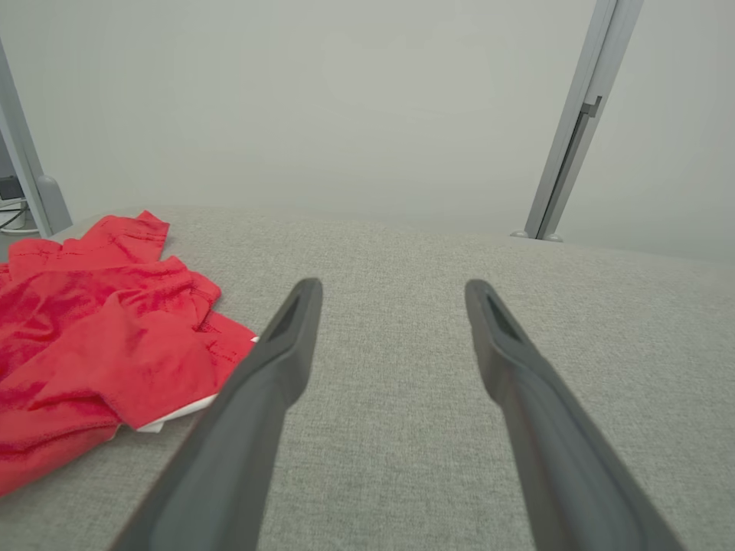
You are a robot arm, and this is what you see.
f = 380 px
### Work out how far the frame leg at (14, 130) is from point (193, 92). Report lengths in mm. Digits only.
389

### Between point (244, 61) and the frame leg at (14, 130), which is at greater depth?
frame leg at (14, 130)

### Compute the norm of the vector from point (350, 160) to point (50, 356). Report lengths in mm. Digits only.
546

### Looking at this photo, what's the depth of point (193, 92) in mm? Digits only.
649

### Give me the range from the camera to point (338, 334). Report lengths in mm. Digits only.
264

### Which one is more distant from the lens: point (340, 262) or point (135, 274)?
point (340, 262)

